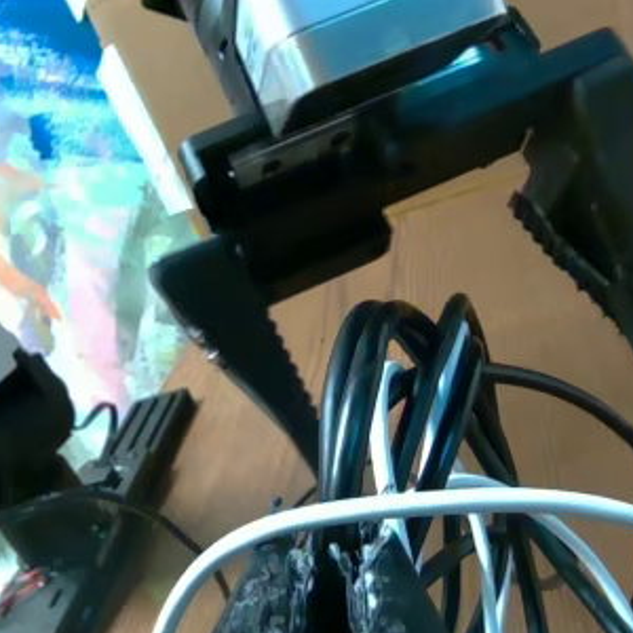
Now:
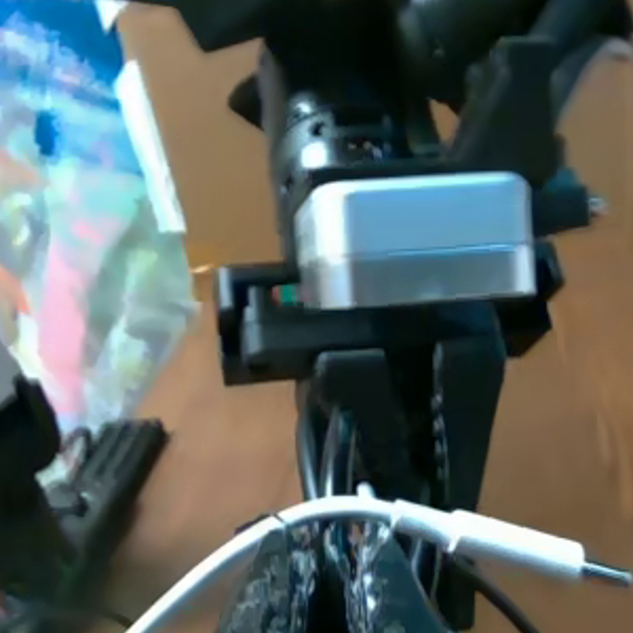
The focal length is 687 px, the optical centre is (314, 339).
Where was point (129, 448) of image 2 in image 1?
[159, 420]
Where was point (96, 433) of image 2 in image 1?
[124, 410]
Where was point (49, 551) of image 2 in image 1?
[85, 524]
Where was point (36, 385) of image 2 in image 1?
[39, 357]
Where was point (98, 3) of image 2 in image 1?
out of view
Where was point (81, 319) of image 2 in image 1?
[110, 315]
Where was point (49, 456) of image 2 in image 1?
[66, 428]
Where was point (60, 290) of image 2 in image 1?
[85, 290]
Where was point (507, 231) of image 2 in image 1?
moved
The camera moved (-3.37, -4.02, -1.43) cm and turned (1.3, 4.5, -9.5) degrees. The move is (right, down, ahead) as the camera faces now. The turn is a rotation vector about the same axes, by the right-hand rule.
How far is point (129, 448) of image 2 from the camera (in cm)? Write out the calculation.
Match in image 1: (159, 420)
Lens distortion: small
Corrected for the turn = (159, 420) rotated by (-1.3, -4.5, 9.5) degrees = (88, 406)
Parallax in y = 406 - 448 = -42 px
Pixels from centre = 406 - 339 = 67 px
Depth = (focal length × move down - pixels from centre × move ahead) / parallax = (687 × (-4.02) - 67 × (-1.43)) / (-42) = (-2761.74 - (-95.81)) / (-42) = -2665.93 / (-42) = 63.5 cm
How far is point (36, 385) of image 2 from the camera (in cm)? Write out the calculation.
Match in image 1: (39, 357)
Lens distortion: small
Corrected for the turn = (39, 357) rotated by (-1.3, -4.5, 9.5) degrees = (-26, 322)
Parallax in y = 322 - 385 = -63 px
Pixels from centre = 322 - 339 = -17 px
Depth = (focal length × move down - pixels from centre × move ahead) / parallax = (687 × (-4.02) - (-17) × (-1.43)) / (-63) = (-2761.74 - 24.31) / (-63) = -2786.05 / (-63) = 44.2 cm
